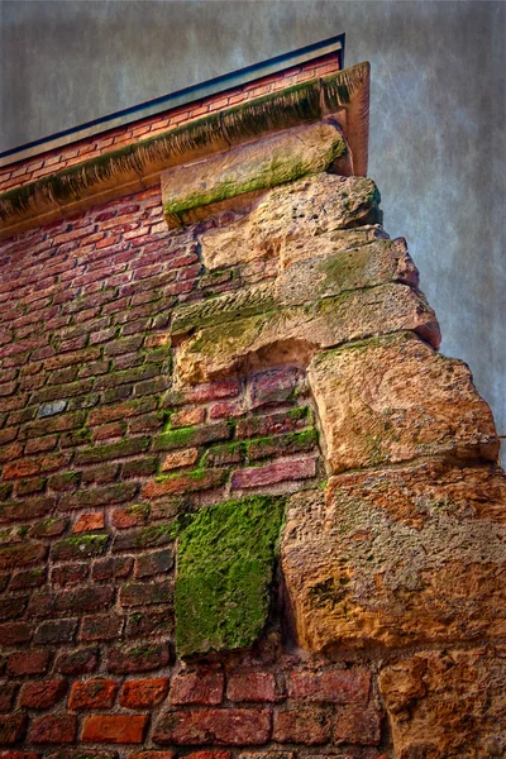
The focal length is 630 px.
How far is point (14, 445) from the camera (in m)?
1.91
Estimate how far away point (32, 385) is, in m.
2.06
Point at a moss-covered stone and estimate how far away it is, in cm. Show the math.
Position in the image: (251, 170)
Edges: (163, 199), (343, 138)
Apparent size = √((343 - 163)² + (199 - 138)²) = 190 px
Actual size ≈ 68.5 cm
Distance = focal length · actual size / apparent size = 630 · 68.5 / 190 = 227.1 cm
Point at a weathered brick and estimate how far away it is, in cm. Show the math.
Position in the image: (214, 726)
Edges: (154, 729), (270, 725)
Apparent size = √((270 - 154)² + (729 - 725)²) = 116 px
Actual size ≈ 23.0 cm
Distance = focal length · actual size / apparent size = 630 · 23.0 / 116 = 124.9 cm
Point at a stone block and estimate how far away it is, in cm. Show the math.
Position in the image: (399, 405)
Edges: (310, 385), (492, 423)
Apparent size = √((492 - 310)² + (423 - 385)²) = 186 px
Actual size ≈ 43.1 cm
Distance = focal length · actual size / apparent size = 630 · 43.1 / 186 = 146.0 cm
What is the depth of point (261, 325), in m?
1.75
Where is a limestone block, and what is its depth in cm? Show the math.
Position in the image: (302, 333)
Edges: (176, 361), (426, 305)
Apparent size = √((426 - 176)² + (361 - 305)²) = 256 px
Actual size ≈ 69.7 cm
Distance = focal length · actual size / apparent size = 630 · 69.7 / 256 = 171.5 cm
